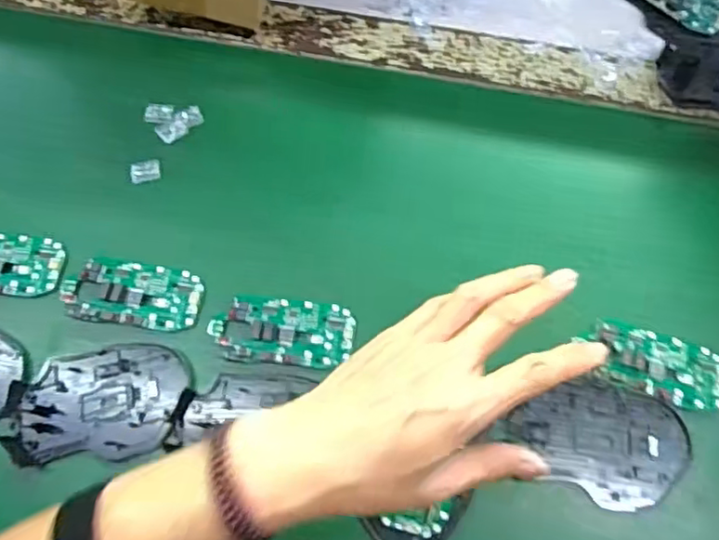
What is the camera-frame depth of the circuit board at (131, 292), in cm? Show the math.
Opposite edges: (62, 285), (201, 306)
Real span across the line of sight ≈ 9.9 cm
Apparent span = √((201 - 62)² + (306 - 285)²) = 141 px
Focal length ≈ 620 px
Distance from the camera = focal length · real span / apparent span = 620 · 9.9 / 141 = 43.5 cm
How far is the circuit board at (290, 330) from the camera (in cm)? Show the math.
Opposite edges: (208, 325), (355, 341)
Real span across the line of sight ≈ 10.2 cm
Apparent span = √((355 - 208)² + (341 - 325)²) = 148 px
Distance from the camera = focal length · real span / apparent span = 620 · 10.2 / 148 = 42.7 cm
